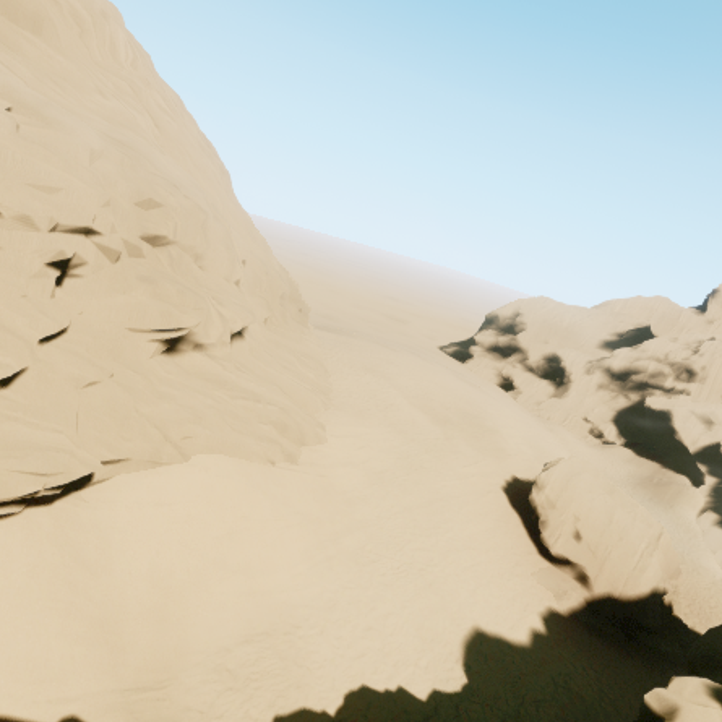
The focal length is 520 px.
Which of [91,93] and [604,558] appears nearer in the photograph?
[91,93]

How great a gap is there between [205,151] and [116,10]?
798cm

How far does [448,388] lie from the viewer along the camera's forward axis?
4898cm

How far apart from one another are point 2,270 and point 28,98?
5940 millimetres

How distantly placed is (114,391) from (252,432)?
674 cm

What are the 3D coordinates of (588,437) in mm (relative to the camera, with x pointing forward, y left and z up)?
(63149, -28412, -9317)

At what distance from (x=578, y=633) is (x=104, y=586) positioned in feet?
71.5

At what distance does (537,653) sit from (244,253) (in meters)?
24.9

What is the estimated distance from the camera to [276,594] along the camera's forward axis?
20.9m

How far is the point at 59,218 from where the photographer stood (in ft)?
53.7

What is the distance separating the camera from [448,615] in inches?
925

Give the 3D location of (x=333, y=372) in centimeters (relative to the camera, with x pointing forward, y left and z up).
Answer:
(3980, 190, -70)

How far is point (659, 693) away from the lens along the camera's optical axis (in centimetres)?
798

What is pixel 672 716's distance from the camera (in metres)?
7.58

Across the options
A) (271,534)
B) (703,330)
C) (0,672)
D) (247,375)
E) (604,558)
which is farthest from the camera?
(703,330)

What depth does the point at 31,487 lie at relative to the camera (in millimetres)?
14447

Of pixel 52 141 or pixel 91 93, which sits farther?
pixel 91 93

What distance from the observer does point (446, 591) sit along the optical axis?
24530 millimetres

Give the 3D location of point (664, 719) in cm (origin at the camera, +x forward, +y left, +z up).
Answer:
(767, -446, -520)

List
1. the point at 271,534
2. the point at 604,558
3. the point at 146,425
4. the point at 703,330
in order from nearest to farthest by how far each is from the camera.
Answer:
1. the point at 146,425
2. the point at 271,534
3. the point at 604,558
4. the point at 703,330

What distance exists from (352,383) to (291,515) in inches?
651

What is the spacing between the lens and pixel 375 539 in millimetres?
25506

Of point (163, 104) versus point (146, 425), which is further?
point (163, 104)
